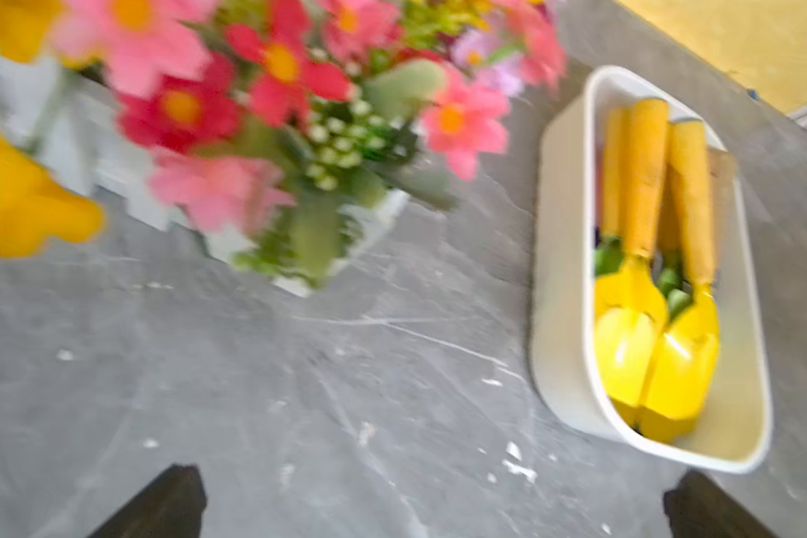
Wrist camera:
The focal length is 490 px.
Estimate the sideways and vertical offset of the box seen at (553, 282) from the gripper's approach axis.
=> Move 3.3in to the right and 3.2in down.
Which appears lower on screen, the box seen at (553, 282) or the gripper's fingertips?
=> In the picture, the gripper's fingertips appear lower than the box seen at (553, 282).
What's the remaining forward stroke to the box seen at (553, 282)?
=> 7.7in or so.
